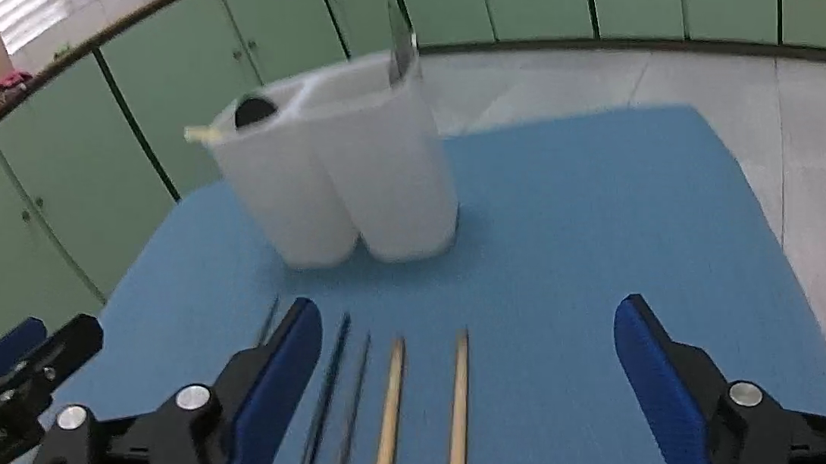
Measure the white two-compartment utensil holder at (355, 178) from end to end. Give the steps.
Actual span ≈ 14.7 cm
Opposite edges: (292, 77), (383, 261)
Span in pixels = √((383 − 292)² + (261 − 77)²) = 205 px
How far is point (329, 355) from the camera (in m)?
0.264
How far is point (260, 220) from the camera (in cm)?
31.2
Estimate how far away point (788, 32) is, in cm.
131.1
